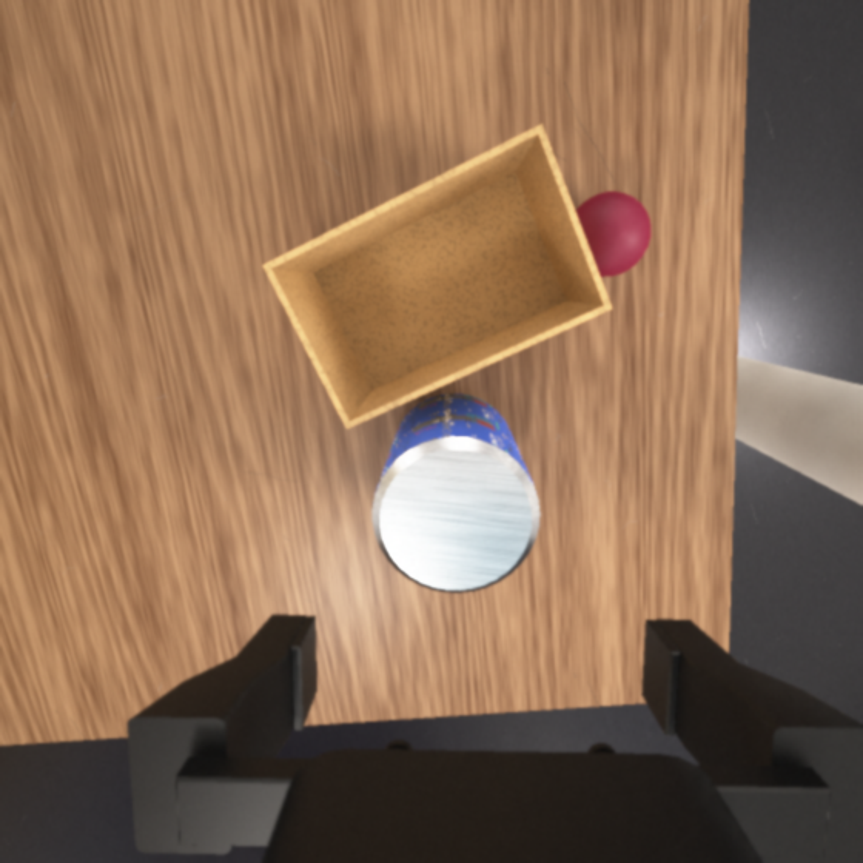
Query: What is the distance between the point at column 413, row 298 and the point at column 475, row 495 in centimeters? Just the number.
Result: 13.8
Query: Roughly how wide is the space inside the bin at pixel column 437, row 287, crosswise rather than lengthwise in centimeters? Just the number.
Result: 7.6
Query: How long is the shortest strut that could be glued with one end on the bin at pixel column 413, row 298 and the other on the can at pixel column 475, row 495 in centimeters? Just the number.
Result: 1.6
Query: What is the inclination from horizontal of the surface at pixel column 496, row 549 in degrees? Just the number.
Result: 0
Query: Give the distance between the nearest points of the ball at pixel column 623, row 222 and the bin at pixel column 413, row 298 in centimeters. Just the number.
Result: 0.5
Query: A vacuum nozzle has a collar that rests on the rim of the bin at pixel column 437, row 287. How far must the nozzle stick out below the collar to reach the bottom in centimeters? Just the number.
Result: 8.0
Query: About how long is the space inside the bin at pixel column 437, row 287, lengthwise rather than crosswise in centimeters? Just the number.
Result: 12.6
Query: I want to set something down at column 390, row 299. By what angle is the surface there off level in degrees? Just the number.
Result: 0
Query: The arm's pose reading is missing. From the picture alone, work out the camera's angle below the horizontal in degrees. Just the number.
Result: 76
